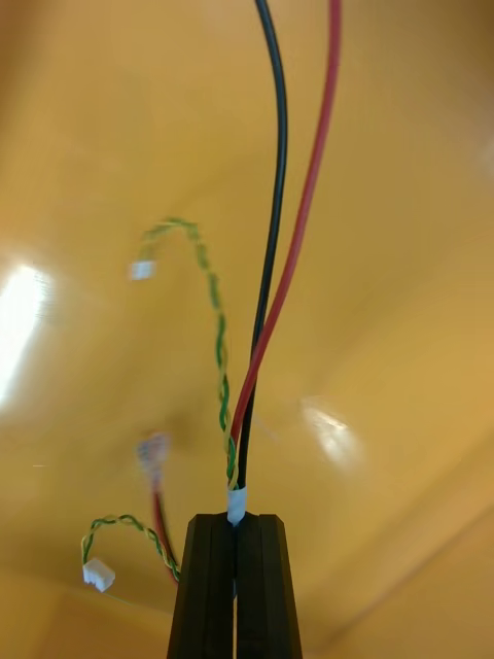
Question: How far is the green-yellow twisted lead @ column 218, row 340 from me, looking through this camera? Roughly is fine.
Answer: 15 centimetres

Question: What's the camera depth reading for the spot at pixel column 98, row 369? Roughly is fine.
Answer: 15 centimetres

Question: Now determine: the spot at pixel column 429, row 246 or the spot at pixel column 379, row 608, which is farther from the camera?
Answer: the spot at pixel column 379, row 608

Question: Tell me which of the spot at pixel column 377, row 149 and the spot at pixel column 157, row 347 is more distant from the lens.
Answer: the spot at pixel column 157, row 347

Question: What's the z-distance of the spot at pixel column 129, row 394 from the camera? Roughly is fine.
Answer: 16 centimetres

Question: Please give distance of the spot at pixel column 129, row 394 from the green-yellow twisted lead @ column 218, row 340. Roughly is fine.
Answer: 4 centimetres

Question: how far away is the spot at pixel column 367, row 475 from the camera in this shot
Roughly is fine.
Answer: 18 centimetres

